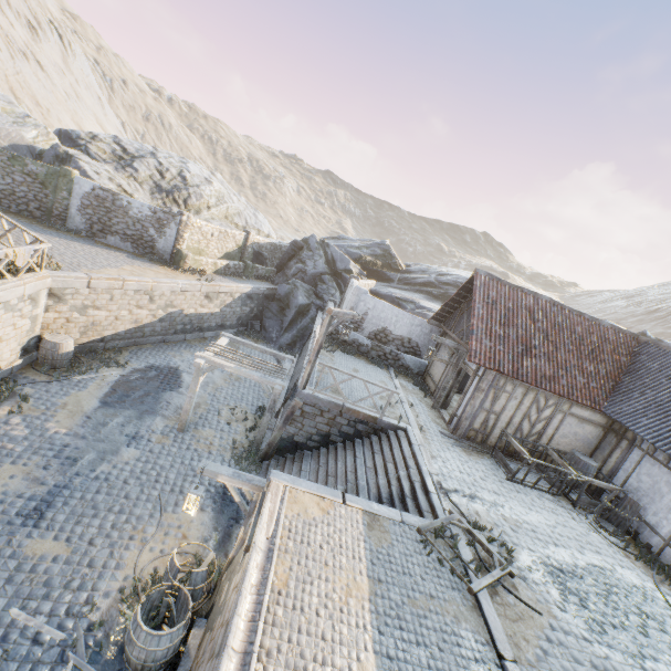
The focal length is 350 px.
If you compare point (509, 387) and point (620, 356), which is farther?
point (620, 356)

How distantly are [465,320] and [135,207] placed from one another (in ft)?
62.2

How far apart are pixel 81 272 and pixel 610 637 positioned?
19.7 meters

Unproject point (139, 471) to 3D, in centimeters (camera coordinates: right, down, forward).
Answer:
(-582, 405, 1061)

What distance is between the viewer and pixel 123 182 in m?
24.0

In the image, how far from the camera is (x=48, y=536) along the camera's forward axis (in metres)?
8.01

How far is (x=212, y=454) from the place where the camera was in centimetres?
1241

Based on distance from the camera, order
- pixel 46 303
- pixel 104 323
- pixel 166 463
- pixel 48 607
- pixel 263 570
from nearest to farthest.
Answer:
1. pixel 263 570
2. pixel 48 607
3. pixel 166 463
4. pixel 46 303
5. pixel 104 323

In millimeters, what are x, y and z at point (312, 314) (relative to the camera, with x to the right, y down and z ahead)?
(-1633, -1498, 25270)

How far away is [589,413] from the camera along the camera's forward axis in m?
12.8

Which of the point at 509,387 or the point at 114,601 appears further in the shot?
the point at 509,387

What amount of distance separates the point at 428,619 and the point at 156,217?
22287 mm

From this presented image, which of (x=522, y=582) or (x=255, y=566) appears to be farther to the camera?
(x=522, y=582)

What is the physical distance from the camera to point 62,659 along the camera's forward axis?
20.4 feet

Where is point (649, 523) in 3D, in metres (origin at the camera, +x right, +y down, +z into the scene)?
(9.64, 5.77, 10.63)

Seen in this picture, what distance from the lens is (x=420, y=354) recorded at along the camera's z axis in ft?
61.4

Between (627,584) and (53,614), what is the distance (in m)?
12.7

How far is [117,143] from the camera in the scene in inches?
1134

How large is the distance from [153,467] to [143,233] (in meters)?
15.1

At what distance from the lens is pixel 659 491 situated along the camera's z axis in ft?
35.0

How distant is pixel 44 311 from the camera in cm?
1351

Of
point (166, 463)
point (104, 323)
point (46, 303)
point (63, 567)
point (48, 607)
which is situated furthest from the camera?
point (104, 323)

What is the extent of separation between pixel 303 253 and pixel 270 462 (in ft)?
61.2
